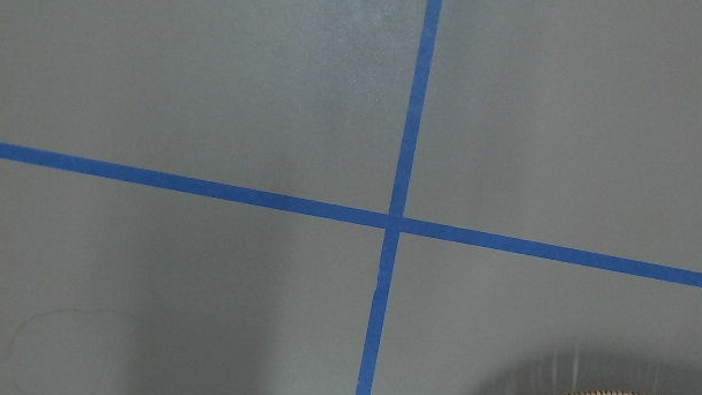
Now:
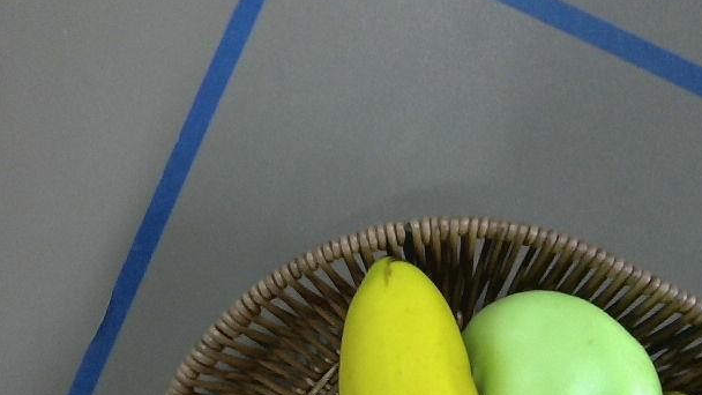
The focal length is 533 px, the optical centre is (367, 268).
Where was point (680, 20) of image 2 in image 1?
[620, 225]
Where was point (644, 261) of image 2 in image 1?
[642, 363]
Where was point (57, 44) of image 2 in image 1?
[257, 334]
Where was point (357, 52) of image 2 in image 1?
[447, 290]
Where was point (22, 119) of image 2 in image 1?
[245, 388]
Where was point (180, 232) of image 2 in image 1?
out of view
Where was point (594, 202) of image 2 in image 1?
[605, 338]
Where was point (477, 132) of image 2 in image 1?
[529, 317]
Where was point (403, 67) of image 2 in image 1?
[476, 292]
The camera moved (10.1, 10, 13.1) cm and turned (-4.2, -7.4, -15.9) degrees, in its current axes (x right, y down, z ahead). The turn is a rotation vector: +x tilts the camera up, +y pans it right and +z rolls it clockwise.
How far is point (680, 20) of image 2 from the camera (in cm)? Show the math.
In image 1: (620, 225)
Lens distortion: small
Without the rotation = (620, 225) rotated by (4.2, 7.4, 15.9) degrees = (719, 268)
Disparity in y = 268 − 20 = 248 px
Pixels from centre = 268 − 268 = 0 px
Depth = (focal length × move down − pixels from centre × move ahead) / disparity = (533 × 10 − 0 × 13.1) / 248 = (5330 − 0) / 248 = 5330 / 248 = 21.5 cm
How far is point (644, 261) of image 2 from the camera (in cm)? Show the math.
In image 1: (642, 363)
Lens distortion: small
Without the rotation = (642, 363) rotated by (4.2, 7.4, 15.9) degrees = (695, 415)
Disparity in y = 415 − 261 = 154 px
Pixels from centre = 415 − 268 = 147 px
Depth = (focal length × move down − pixels from centre × move ahead) / disparity = (533 × 10 − 147 × 13.1) / 154 = (5330 − 1925.7) / 154 = 3404.3 / 154 = 22.1 cm
